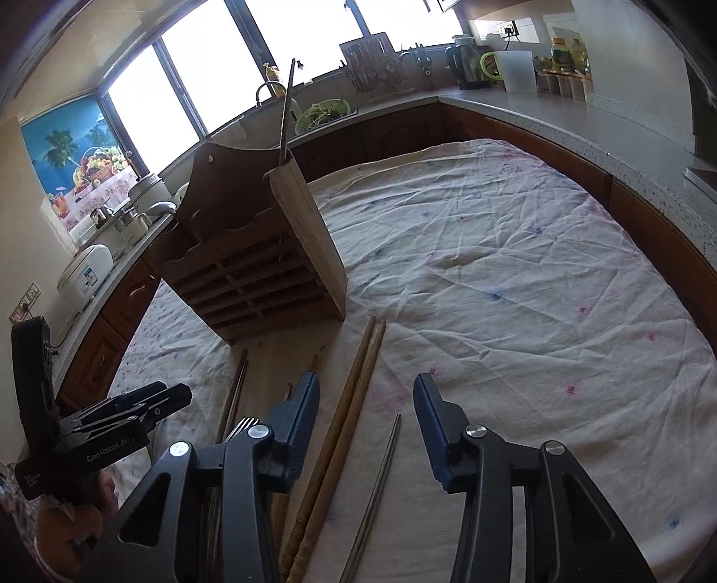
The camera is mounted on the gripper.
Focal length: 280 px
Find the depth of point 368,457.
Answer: around 15.4 cm
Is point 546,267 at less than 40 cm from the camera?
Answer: yes
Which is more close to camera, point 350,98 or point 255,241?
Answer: point 255,241
